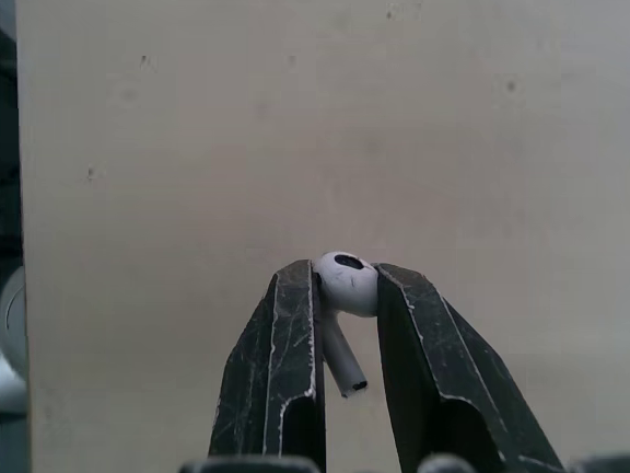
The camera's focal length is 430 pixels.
Q: Say the depth of the white earbud at pixel [346, 284]. (in inches) Return JSON.
A: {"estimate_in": 3.6}
Q: Say the depth of the point at [176, 239]. (in inches) Return JSON.
A: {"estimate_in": 4.7}
Q: Say the depth of the point at [489, 149]. (in inches) Return JSON.
A: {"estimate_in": 4.9}
